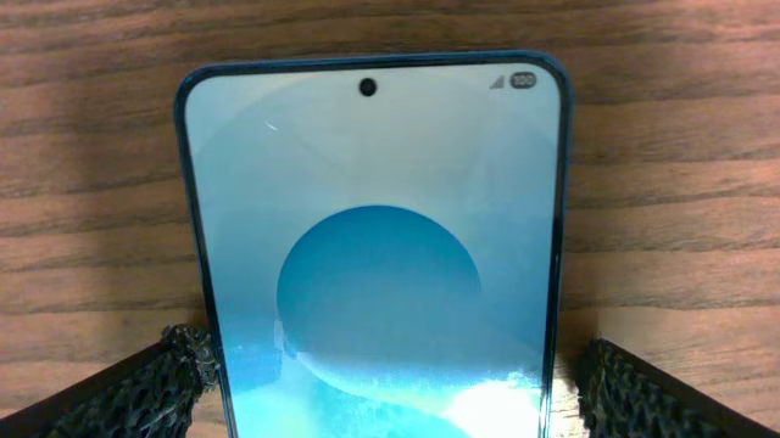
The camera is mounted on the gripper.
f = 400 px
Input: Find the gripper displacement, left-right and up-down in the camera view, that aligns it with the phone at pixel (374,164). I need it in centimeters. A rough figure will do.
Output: left by 0 / up by 5
